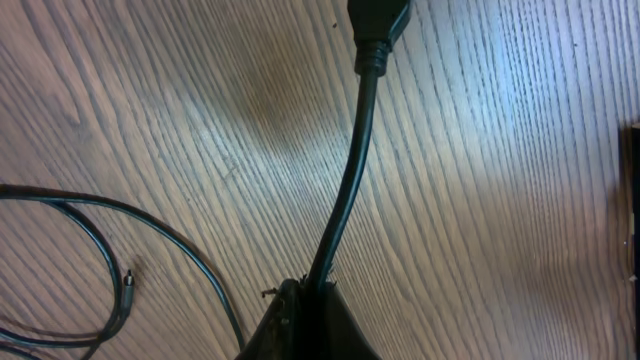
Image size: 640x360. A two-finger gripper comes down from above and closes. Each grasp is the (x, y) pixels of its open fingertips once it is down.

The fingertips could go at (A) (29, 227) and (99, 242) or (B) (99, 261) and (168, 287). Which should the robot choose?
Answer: B

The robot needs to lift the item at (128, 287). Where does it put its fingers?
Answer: [[102, 265], [164, 284]]

